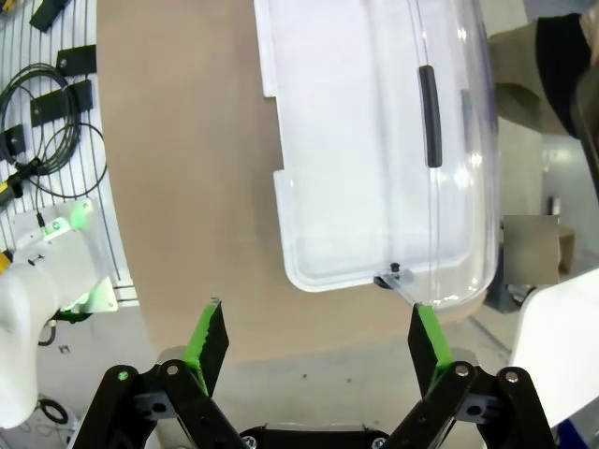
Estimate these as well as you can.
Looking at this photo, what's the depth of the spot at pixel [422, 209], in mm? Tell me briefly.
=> The spot at pixel [422, 209] lies at roughly 495 mm from the camera.
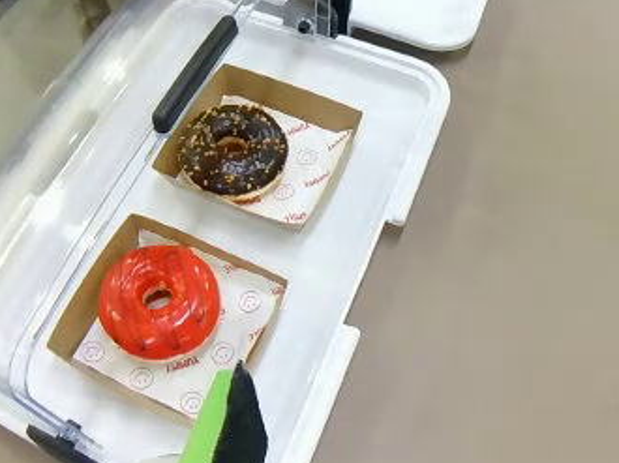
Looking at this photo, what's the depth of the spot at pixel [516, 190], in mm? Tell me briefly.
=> The spot at pixel [516, 190] lies at roughly 597 mm from the camera.
